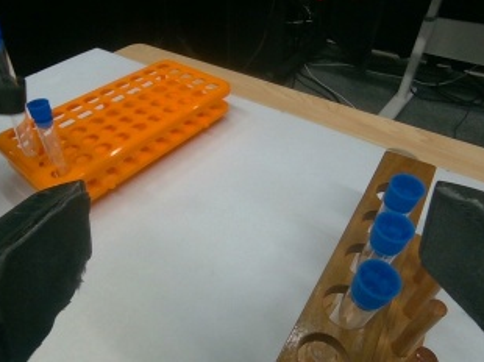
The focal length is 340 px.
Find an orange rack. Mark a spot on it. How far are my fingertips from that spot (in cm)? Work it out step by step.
Where the fingertips would meet: at (246, 194), depth: about 11.2 cm
Orange rack: at (124, 124), depth: about 35.7 cm
Ahead = object depth - fingertip depth = 35.7 - 11.2 = 24.5 cm
Right of the fingertips: about -10.9 cm
Down from the fingertips: about -5.9 cm
Total distance = sqrt(ahead^2 + right^2 + down^2) = sqrt(24.5^2 + (-10.9)^2 + (-5.9)^2) = 27.5 cm
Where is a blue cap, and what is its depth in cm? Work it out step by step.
Location: (377, 280)
Edges: (355, 302), (391, 267)
Apparent size = sqrt((391 - 355)^2 + (302 - 267)^2) = 50 px
Real size: about 2.0 cm
Depth = focal length * real size / apparent size = 340 * 2.0 / 50 = 13.6 cm
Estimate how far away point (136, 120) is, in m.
0.359
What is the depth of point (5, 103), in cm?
25.6
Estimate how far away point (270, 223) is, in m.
0.313
